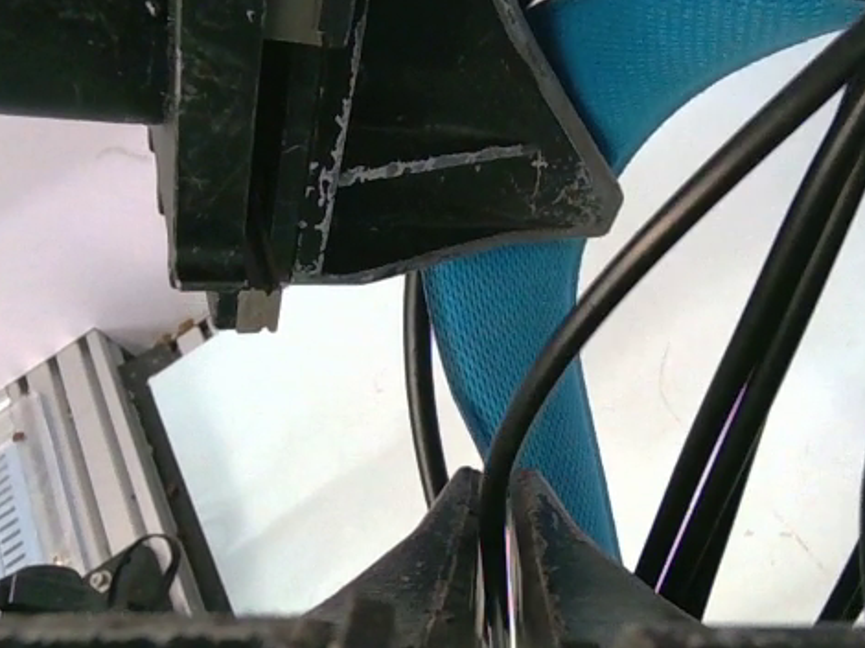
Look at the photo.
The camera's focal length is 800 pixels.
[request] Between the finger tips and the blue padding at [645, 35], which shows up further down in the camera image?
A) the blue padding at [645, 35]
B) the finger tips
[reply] B) the finger tips
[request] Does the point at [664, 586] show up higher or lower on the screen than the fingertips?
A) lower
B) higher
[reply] A) lower
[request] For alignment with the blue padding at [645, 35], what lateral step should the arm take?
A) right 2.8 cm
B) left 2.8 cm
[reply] A) right 2.8 cm
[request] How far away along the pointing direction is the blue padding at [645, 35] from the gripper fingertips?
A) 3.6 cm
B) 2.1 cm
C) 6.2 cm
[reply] C) 6.2 cm
